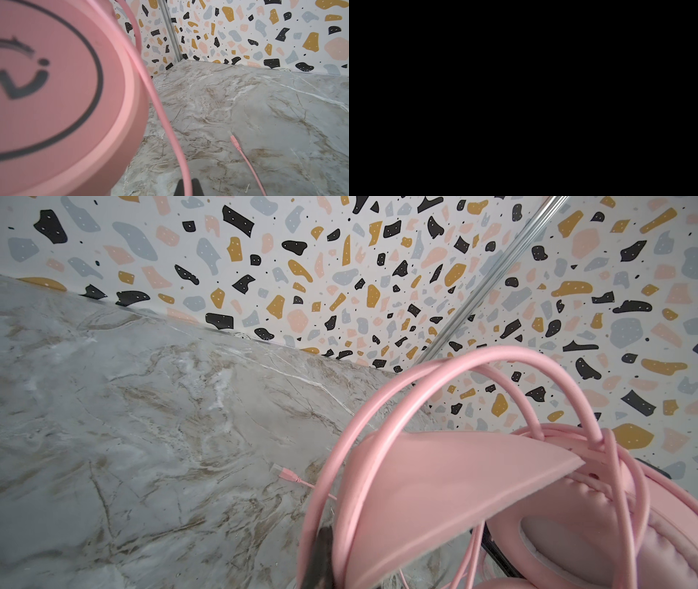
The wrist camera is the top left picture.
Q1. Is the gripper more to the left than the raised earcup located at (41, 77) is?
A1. Nope.

